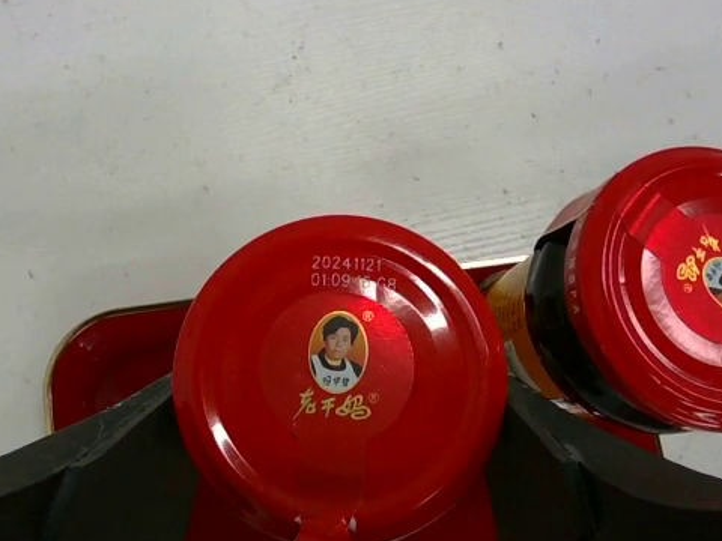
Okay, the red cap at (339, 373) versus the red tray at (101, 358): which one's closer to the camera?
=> the red cap
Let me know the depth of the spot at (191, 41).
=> 28.3cm
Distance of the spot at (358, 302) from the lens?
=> 11.5cm
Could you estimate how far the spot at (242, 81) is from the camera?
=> 28.1cm
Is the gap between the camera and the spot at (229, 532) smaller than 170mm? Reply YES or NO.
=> NO
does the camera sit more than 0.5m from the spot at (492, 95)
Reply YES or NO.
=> NO
